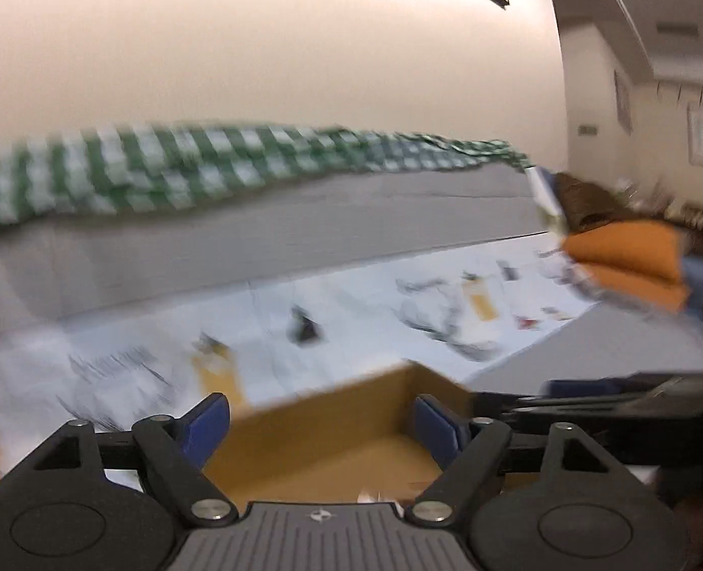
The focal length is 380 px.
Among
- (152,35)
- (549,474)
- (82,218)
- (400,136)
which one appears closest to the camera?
(549,474)

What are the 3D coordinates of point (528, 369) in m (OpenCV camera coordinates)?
(0.340, 0.154, 0.653)

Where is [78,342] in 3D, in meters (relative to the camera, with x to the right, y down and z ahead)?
(-0.385, 0.075, 0.428)

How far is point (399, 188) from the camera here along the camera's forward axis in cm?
79.8

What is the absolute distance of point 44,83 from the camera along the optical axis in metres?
0.445

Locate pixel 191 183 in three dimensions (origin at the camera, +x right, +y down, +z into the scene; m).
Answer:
(-0.242, -0.161, 0.527)

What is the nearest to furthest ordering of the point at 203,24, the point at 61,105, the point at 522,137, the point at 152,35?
the point at 61,105
the point at 152,35
the point at 203,24
the point at 522,137

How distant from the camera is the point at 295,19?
73.8 cm

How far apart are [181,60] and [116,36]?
0.154 meters

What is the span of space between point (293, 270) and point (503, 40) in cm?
139.5

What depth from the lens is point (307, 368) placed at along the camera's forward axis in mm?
610

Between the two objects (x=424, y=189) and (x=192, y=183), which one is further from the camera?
(x=424, y=189)

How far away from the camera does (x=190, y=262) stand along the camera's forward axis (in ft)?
1.768

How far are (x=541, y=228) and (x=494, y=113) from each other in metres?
0.459

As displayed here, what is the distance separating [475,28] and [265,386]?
1.418 meters

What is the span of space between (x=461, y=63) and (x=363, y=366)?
1075 millimetres

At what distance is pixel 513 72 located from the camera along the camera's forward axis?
1.300 meters

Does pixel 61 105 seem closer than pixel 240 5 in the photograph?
Yes

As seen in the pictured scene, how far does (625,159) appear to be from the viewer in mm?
2433

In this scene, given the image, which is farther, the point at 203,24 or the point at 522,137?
the point at 522,137

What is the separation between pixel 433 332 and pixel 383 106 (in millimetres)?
596

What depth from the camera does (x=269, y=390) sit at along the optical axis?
567 millimetres

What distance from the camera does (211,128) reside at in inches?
23.11
